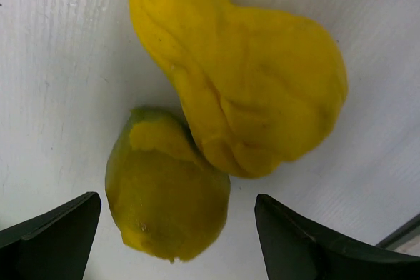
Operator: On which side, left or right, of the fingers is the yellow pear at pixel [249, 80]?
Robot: Right.
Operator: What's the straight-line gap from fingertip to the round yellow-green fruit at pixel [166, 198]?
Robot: Approx. 1.2 in.
